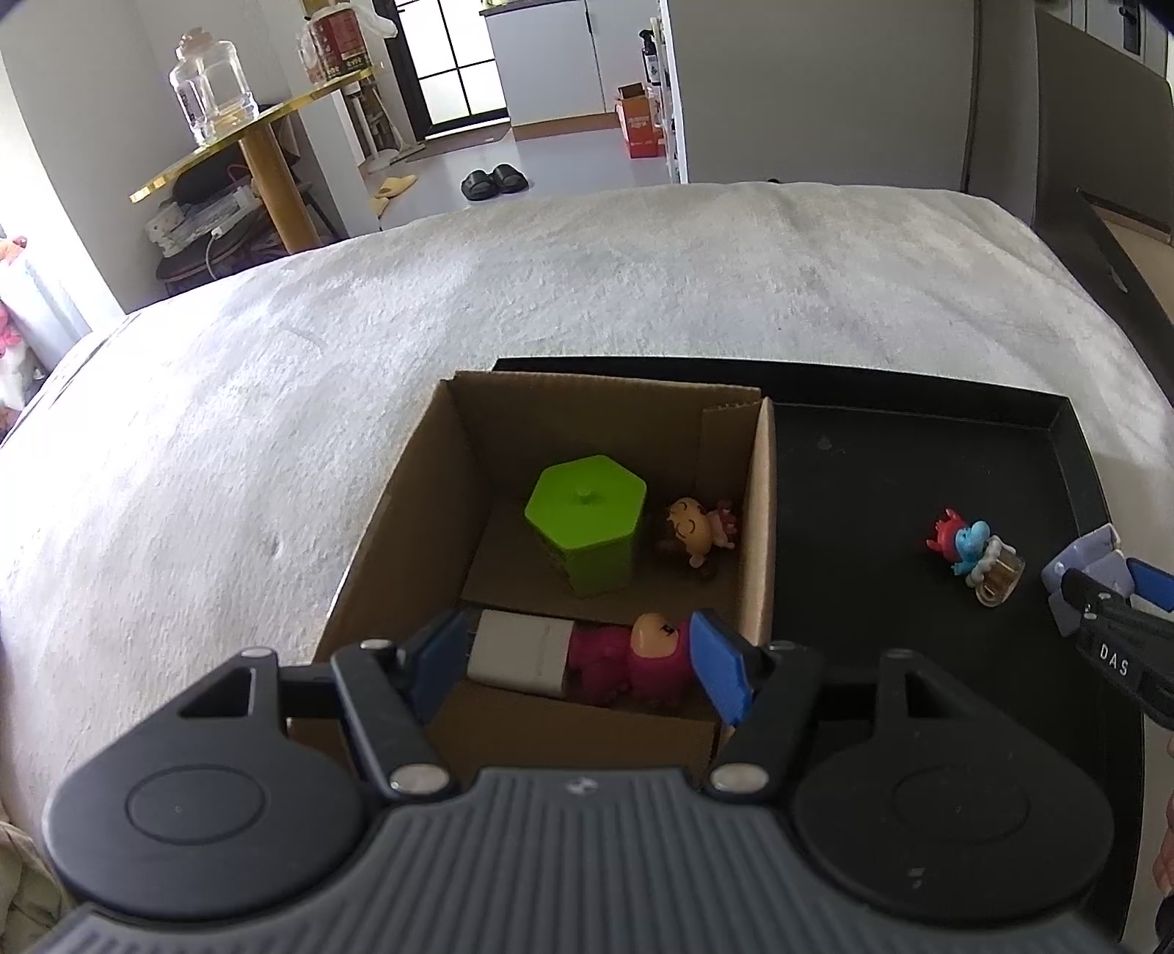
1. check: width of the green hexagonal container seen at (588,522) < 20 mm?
No
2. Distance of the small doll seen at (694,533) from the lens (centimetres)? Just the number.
25.4
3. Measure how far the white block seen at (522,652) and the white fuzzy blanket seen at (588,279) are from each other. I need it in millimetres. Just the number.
383
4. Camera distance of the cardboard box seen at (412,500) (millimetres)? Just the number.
236
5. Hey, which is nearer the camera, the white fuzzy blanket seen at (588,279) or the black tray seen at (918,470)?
black tray
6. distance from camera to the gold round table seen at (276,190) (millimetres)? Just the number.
852
